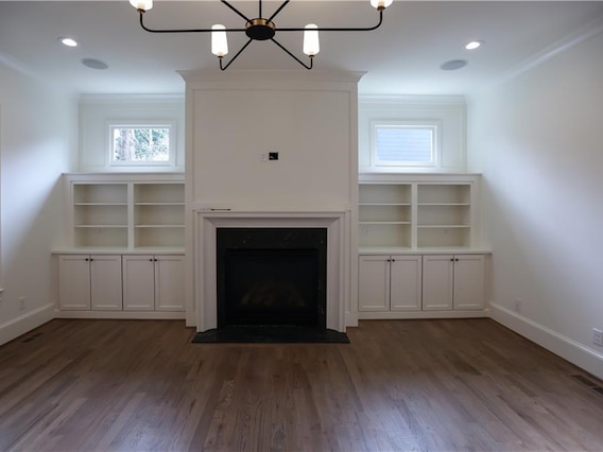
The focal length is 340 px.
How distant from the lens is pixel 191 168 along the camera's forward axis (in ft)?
12.3

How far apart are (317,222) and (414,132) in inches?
83.2

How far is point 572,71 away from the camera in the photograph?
307cm

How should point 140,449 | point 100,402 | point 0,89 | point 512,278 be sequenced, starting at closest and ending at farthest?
1. point 140,449
2. point 100,402
3. point 0,89
4. point 512,278

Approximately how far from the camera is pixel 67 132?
4243 mm

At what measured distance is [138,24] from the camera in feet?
8.89

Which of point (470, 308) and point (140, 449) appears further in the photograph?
point (470, 308)

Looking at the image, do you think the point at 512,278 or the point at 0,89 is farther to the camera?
the point at 512,278

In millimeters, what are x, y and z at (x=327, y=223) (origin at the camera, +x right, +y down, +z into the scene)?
(287, -30, 3780)

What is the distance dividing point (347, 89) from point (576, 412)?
343 cm

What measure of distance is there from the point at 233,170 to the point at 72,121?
2433 mm

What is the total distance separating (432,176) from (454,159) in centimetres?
67

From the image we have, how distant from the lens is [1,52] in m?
3.13

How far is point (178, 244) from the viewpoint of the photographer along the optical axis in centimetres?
453

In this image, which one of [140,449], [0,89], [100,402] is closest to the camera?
[140,449]

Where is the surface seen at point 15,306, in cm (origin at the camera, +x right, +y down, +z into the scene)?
(-302, 84, 345)

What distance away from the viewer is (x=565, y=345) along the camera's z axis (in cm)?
317

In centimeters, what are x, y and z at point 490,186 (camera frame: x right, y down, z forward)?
(234, -49, 426)

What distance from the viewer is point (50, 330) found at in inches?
144

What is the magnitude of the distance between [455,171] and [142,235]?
14.4 feet

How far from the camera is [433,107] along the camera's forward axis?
468cm

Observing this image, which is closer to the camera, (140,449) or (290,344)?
(140,449)

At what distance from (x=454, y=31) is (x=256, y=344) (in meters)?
3.38
